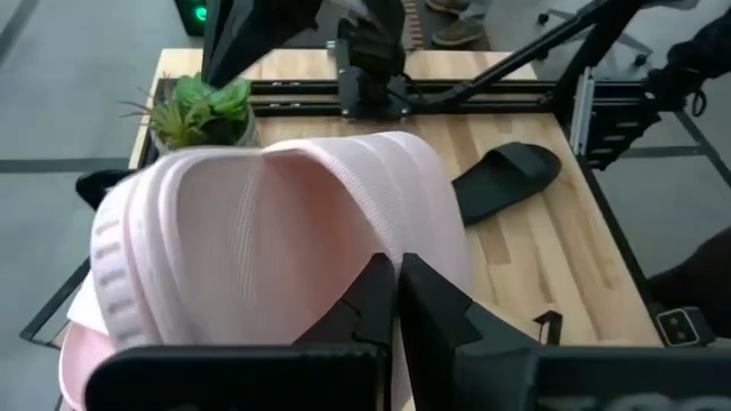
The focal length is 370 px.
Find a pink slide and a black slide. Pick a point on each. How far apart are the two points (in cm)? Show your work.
Pink slide: at (240, 233), depth ~ 12.8 cm
Black slide: at (516, 170), depth ~ 57.9 cm
Gap in the image plane ~ 28.6 cm
Depth gap = 57.9 - 12.8 = 45.1 cm
Distance = sqrt(gap in the image plane**2 + depth gap**2) = sqrt(28.6**2 + 45.1**2) = 53.4 cm
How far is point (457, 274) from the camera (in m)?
0.134
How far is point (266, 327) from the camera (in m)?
0.130
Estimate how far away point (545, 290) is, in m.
0.540
